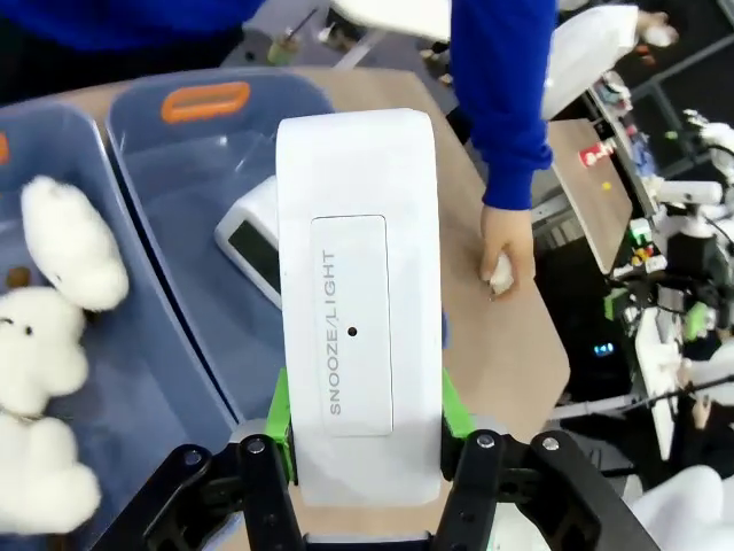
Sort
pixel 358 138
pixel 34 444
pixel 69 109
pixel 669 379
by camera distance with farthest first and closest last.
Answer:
pixel 669 379, pixel 69 109, pixel 34 444, pixel 358 138

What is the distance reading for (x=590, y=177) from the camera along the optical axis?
1.572m

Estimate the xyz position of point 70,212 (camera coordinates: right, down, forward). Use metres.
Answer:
(-0.165, -0.038, 0.189)

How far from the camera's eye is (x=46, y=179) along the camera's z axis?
198mm

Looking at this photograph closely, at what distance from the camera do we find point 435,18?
884 mm

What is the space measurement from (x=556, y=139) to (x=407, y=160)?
1646 millimetres

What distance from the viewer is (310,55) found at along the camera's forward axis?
1625 millimetres

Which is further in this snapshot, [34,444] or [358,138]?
[34,444]

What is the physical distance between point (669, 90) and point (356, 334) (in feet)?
13.189

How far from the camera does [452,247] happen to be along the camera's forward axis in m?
0.545

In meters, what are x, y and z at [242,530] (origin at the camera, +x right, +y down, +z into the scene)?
(-0.093, 0.186, 0.263)

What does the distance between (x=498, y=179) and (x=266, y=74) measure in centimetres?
29.7

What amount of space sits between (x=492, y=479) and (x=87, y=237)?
22.2 centimetres

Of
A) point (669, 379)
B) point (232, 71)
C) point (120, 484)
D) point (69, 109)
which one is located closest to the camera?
point (69, 109)

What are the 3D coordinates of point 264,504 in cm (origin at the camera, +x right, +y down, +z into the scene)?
(-2.3, 5.0, 8.3)

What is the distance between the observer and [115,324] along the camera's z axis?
257 millimetres

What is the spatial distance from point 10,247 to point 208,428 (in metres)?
0.195

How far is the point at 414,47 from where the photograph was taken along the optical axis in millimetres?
2278

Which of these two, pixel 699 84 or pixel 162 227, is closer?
pixel 162 227

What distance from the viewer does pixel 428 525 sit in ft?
1.207

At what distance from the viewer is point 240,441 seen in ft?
0.359

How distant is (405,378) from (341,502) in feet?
0.165

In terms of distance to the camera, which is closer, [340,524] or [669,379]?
[340,524]
